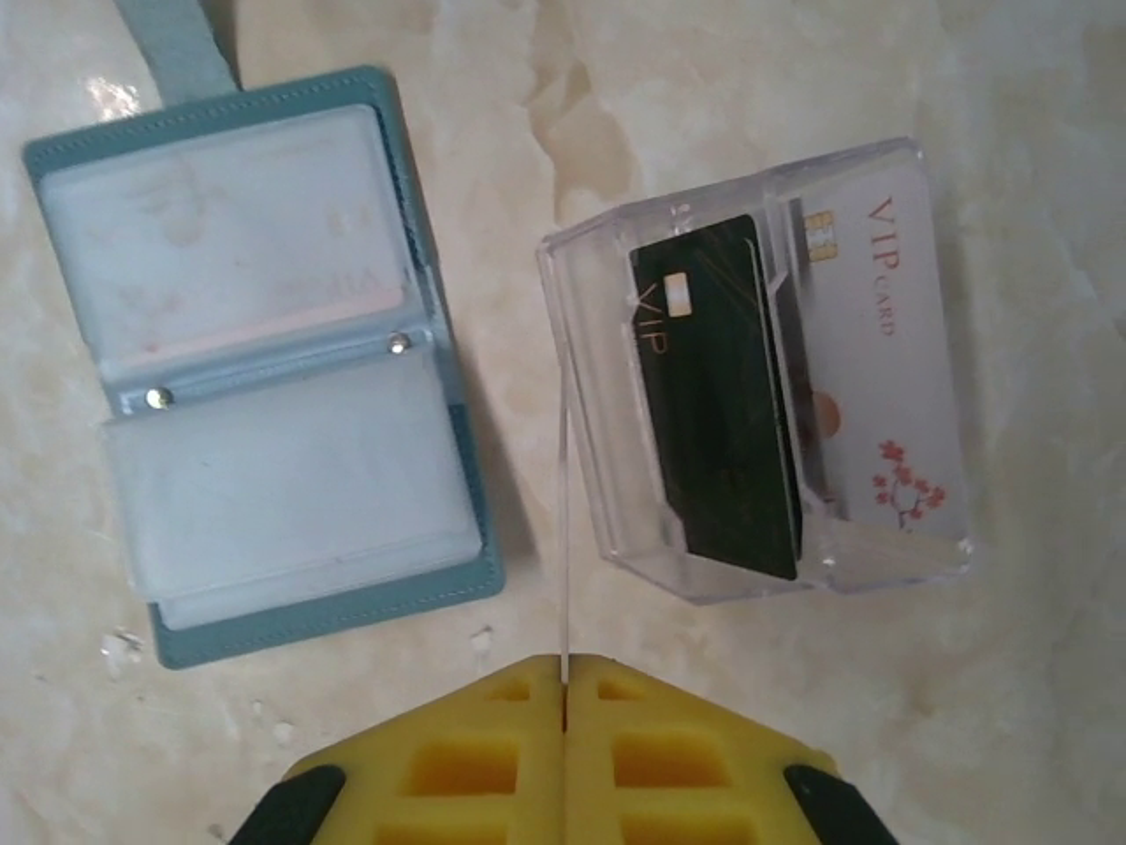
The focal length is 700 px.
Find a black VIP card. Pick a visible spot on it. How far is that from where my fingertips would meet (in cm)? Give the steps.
Where the fingertips would meet: at (567, 691), depth ≈ 9.3 cm
Black VIP card: at (711, 396), depth ≈ 18.0 cm
Forward = object depth - fingertip depth = 18.0 - 9.3 = 8.7 cm
Right of the fingertips ≈ 3.8 cm
Down from the fingertips ≈ -4.4 cm
Distance = √(forward² + right² + down²) = √(8.7² + 3.8² + (-4.4)²) = 10.5 cm
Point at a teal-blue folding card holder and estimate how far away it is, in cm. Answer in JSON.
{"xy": [264, 351], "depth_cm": 20.0}
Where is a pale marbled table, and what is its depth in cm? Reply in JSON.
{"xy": [757, 87], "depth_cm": 20.5}
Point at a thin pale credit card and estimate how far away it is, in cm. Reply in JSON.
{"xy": [563, 530], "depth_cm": 22.2}
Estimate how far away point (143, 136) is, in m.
0.191
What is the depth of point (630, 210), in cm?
20.8
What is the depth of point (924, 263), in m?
0.150
